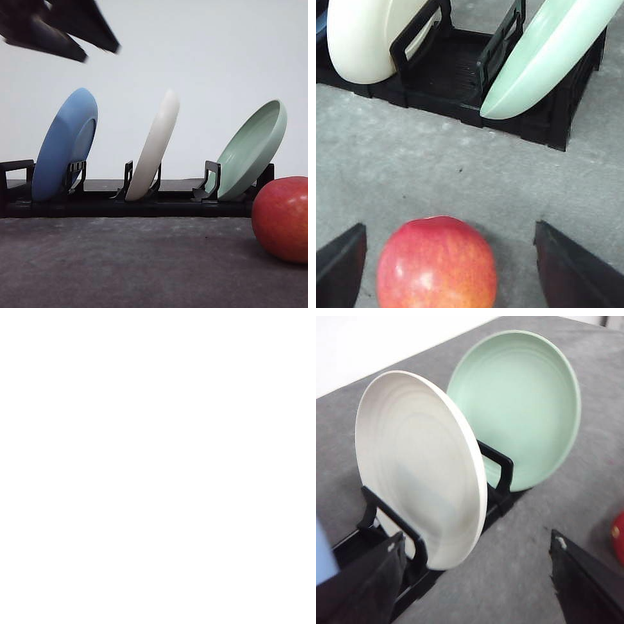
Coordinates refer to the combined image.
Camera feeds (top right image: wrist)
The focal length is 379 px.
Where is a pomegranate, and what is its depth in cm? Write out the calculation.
Position in the image: (435, 277)
Edges: (377, 281), (496, 281)
Apparent size = 496 - 377 = 119 px
Actual size: about 7.5 cm
Distance = focal length * actual size / apparent size = 379 * 7.5 / 119 = 23.9 cm
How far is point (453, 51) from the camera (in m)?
0.44
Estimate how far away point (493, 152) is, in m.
0.35
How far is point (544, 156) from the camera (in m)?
0.34
